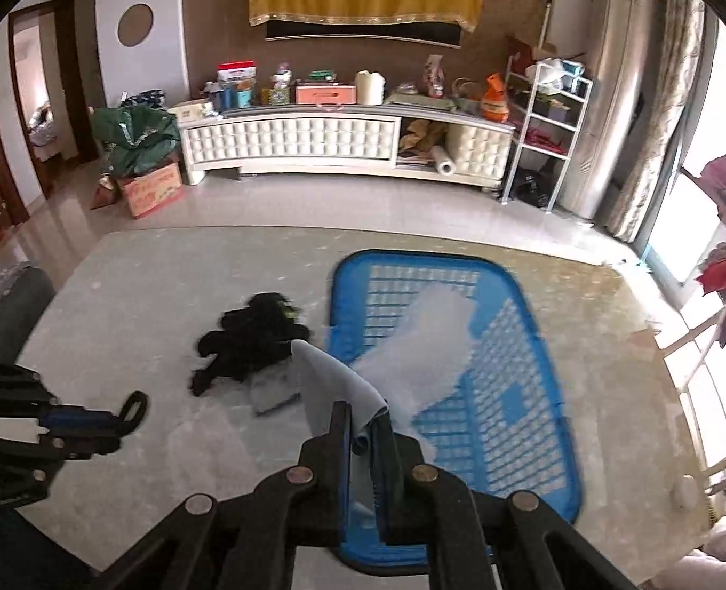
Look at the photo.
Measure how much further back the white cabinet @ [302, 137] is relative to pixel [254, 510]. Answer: 1.42 meters
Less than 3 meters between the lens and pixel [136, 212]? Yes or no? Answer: yes
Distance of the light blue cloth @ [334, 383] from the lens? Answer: 0.13 meters
